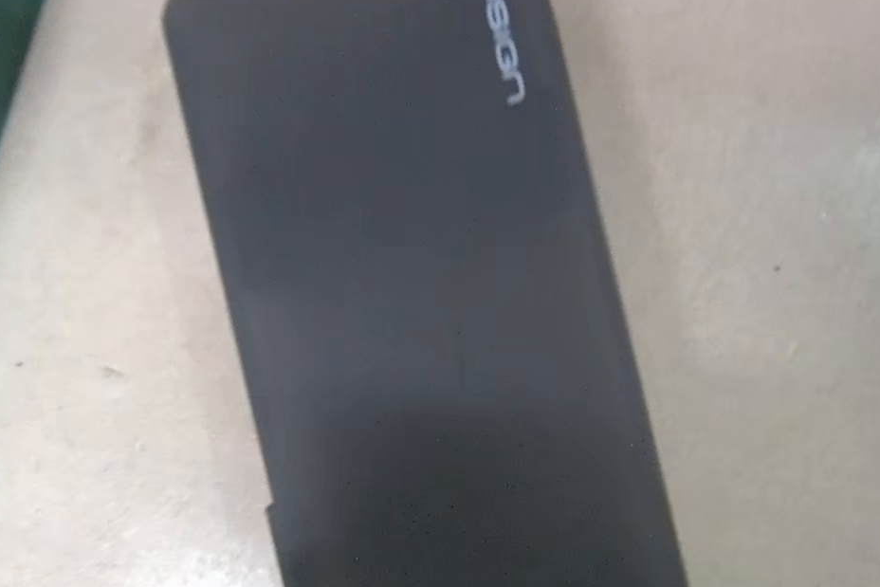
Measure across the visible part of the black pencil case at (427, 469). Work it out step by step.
Actual size ≈ 7.1 cm
Edge pixels: (268, 507), (648, 418)
Size in the image = sqrt((648 - 268)^2 + (507 - 418)^2) = 390 px
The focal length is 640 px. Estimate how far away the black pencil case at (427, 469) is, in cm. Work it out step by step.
Depth = focal length * actual size / size in the image = 640 * 7.1 / 390 = 11.7 cm
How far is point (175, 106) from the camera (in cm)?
14.1
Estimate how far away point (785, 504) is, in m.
0.136
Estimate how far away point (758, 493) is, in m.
0.136
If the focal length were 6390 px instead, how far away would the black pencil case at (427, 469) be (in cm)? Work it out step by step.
Depth = focal length * actual size / size in the image = 6390 * 7.1 / 390 = 116.3 cm
